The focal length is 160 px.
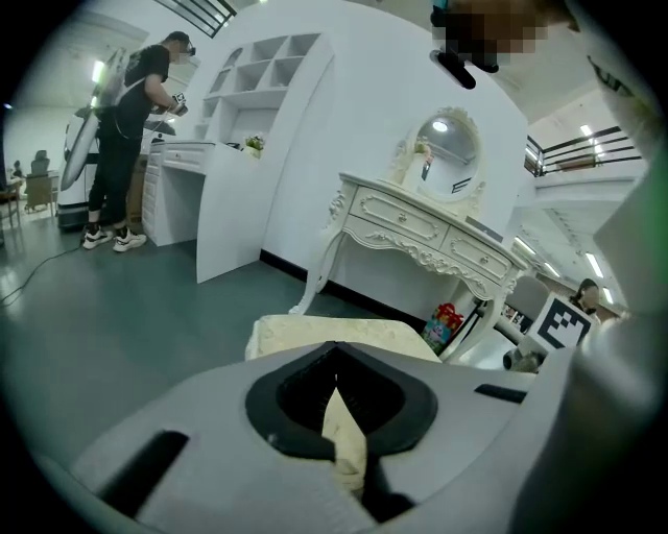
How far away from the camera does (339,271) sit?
115.6 cm

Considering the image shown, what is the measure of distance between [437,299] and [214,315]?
1.414 metres

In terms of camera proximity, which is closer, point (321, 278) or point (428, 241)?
point (428, 241)

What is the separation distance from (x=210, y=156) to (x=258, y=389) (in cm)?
89.4

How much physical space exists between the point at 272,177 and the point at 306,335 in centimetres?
113.3

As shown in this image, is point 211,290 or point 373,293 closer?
point 211,290

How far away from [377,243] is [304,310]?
1.641 ft

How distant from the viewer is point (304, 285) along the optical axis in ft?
3.981

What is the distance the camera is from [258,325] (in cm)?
23.1

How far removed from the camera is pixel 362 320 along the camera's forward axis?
308 mm

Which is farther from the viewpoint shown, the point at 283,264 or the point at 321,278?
the point at 283,264

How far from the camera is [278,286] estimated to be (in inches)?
41.84

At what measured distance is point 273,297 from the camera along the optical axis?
36.75 inches

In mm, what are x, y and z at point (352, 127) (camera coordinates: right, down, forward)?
(130, -926, 871)

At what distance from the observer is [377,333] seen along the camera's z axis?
0.281 metres

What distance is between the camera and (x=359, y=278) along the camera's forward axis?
1.137 metres

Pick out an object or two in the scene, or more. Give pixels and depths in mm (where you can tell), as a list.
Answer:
- person [129, 137]
- cream seat cover [341, 443]
- white carved dressing table [439, 225]: 550 mm
- colourful bag [446, 323]: 842 mm

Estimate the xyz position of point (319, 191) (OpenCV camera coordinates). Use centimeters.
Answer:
(-9.3, -50.4, 103.9)
